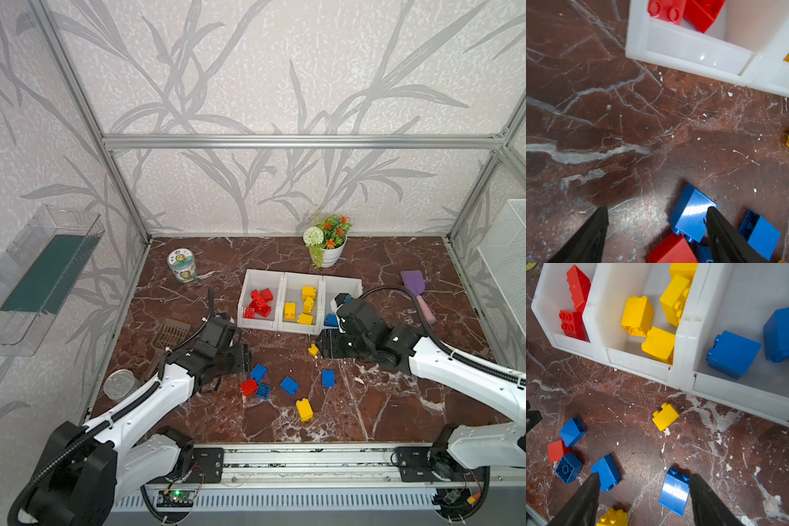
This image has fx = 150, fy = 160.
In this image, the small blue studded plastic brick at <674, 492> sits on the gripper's right.
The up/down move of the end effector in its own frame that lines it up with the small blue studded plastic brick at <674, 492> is ten centimetres down.
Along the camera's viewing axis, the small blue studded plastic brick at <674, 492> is eighteen centimetres out.
